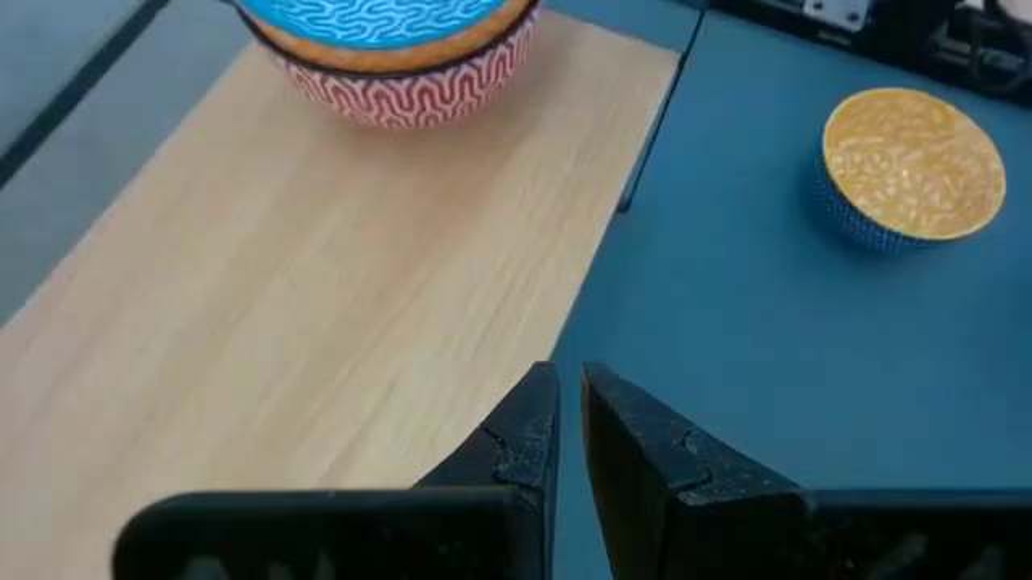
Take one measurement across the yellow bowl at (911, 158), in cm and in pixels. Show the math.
Physical size: about 12.4 cm
Edge pixels: (843, 100), (981, 227)
Apparent size = sqrt((981 - 843)^2 + (227 - 100)^2) = 188 px
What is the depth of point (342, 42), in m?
0.170
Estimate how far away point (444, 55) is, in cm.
17.8
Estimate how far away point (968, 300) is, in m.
0.382
